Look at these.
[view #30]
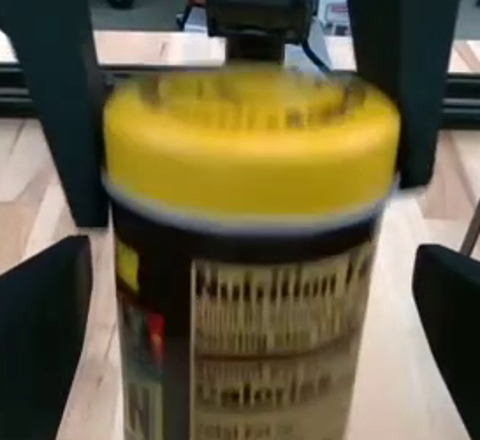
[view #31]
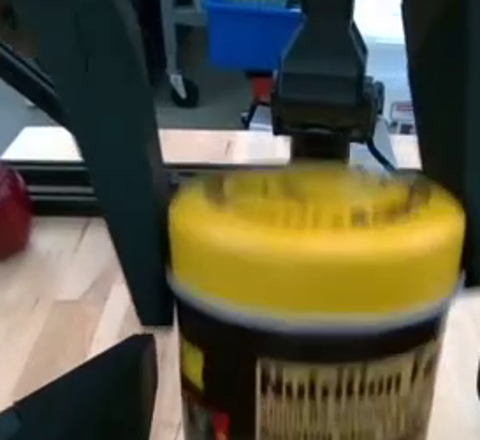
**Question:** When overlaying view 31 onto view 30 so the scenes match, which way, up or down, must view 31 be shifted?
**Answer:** Up

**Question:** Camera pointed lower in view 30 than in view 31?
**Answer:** Yes

